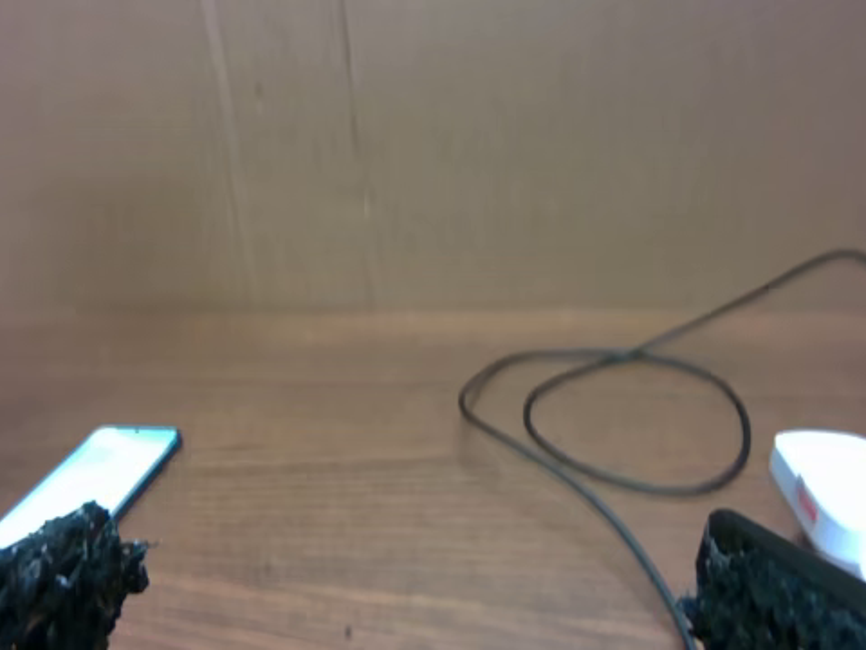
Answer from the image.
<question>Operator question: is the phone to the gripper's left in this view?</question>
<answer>Yes</answer>
